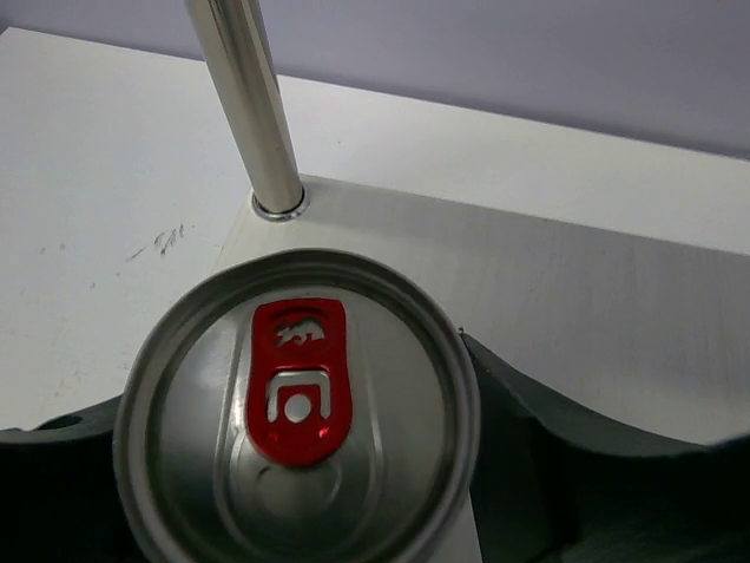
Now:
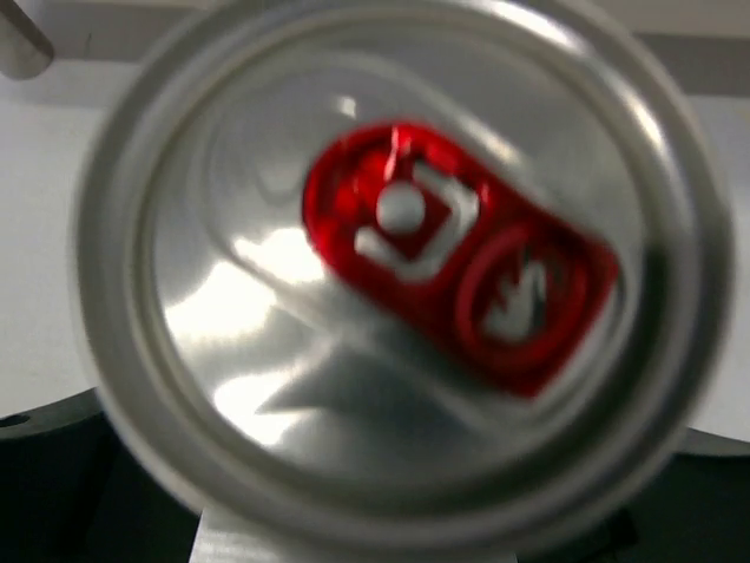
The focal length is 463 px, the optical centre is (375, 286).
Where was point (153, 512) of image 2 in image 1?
on the gripper
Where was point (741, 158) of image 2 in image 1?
out of view
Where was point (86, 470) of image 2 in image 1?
on the gripper
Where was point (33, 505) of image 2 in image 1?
on the gripper
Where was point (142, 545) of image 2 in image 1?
on the gripper
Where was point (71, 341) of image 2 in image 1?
out of view
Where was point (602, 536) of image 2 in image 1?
on the gripper
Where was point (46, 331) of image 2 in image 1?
out of view
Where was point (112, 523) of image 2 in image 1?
on the gripper
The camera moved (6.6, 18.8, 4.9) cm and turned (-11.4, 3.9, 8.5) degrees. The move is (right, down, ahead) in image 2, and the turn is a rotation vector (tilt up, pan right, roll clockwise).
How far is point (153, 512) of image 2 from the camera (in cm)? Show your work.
In image 1: it moves with the camera, so can't triangulate
Estimated depth ≈ 9.5 cm
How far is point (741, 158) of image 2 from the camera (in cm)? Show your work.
In image 1: out of view, so can't triangulate
Estimated depth ≈ 18.9 cm
